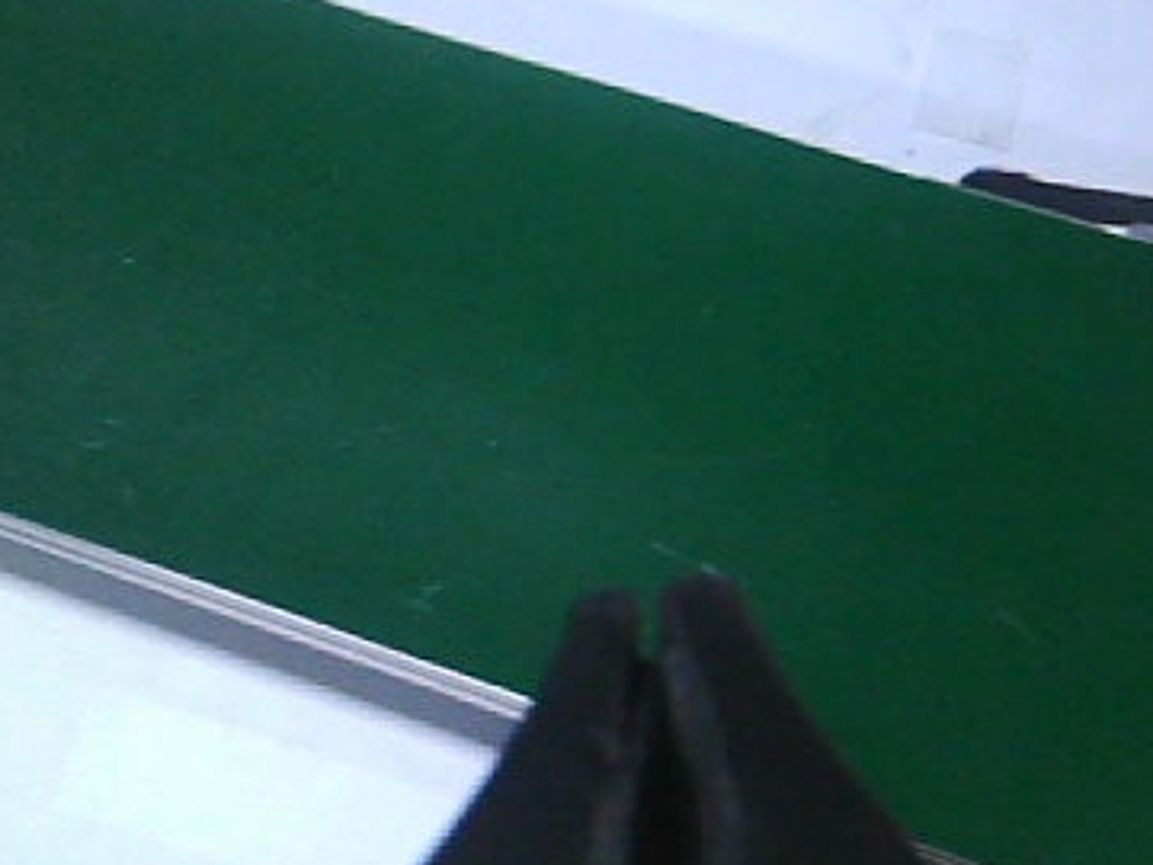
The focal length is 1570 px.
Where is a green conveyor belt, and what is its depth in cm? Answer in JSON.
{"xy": [389, 331], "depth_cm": 35.5}
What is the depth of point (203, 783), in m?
0.378
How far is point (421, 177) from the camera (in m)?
0.373
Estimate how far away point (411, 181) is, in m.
0.373
